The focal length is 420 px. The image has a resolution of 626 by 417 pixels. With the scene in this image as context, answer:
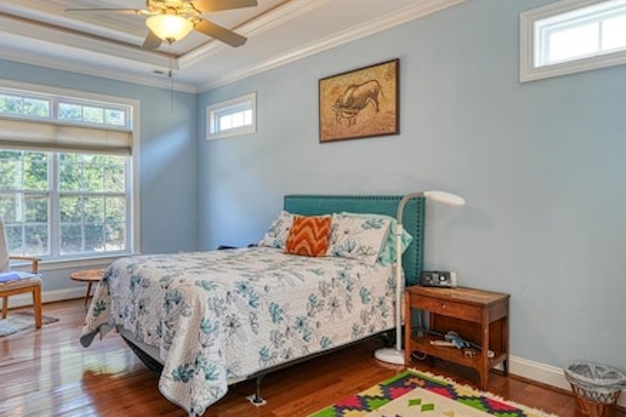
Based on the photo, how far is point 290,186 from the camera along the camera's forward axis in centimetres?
465

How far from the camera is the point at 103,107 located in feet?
16.2

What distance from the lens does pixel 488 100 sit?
3211 millimetres

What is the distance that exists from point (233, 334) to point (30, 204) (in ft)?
11.4

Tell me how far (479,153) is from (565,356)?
143cm

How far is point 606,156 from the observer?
9.03 feet

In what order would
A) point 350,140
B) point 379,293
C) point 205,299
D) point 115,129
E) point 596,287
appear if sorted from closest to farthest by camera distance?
point 205,299 < point 596,287 < point 379,293 < point 350,140 < point 115,129

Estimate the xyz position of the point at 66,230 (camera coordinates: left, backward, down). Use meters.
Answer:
(2.89, -4.65, 0.26)

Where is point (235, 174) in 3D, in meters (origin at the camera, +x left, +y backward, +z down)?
(1.01, -5.32, -0.43)

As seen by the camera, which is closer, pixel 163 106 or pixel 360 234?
pixel 360 234

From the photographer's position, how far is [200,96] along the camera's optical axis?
583 cm

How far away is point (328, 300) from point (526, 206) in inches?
58.0

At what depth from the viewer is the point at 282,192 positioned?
187 inches

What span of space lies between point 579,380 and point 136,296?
2.66m

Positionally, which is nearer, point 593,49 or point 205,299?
point 205,299

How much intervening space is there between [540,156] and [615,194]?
1.50 ft

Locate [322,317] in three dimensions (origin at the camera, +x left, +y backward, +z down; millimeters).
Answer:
(-47, -2864, 724)

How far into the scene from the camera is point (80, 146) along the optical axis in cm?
467

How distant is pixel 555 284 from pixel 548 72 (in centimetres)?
137

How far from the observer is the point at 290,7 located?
3.55m

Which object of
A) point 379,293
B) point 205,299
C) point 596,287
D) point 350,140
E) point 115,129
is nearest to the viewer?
point 205,299

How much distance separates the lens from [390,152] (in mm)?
3794

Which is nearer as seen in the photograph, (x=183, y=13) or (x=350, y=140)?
(x=183, y=13)
